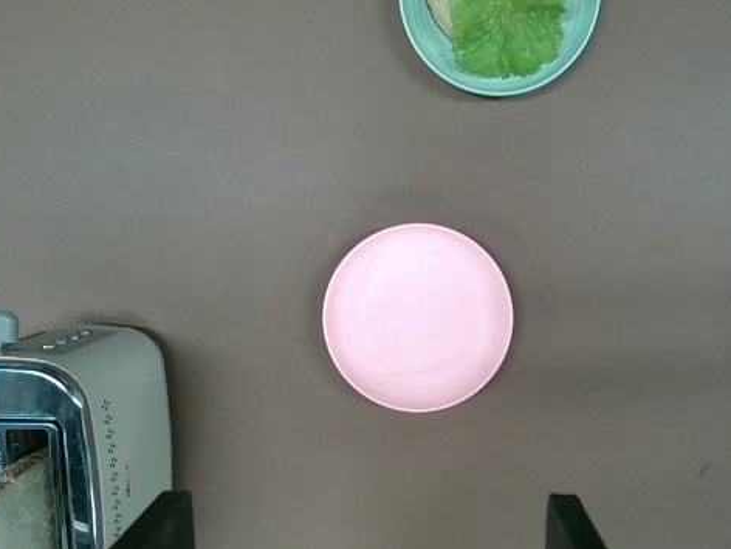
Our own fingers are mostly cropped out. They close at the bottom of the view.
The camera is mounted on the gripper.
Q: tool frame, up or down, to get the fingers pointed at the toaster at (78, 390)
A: down
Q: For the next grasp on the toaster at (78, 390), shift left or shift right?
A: left
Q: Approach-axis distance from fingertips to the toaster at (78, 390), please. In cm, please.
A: about 32.5 cm
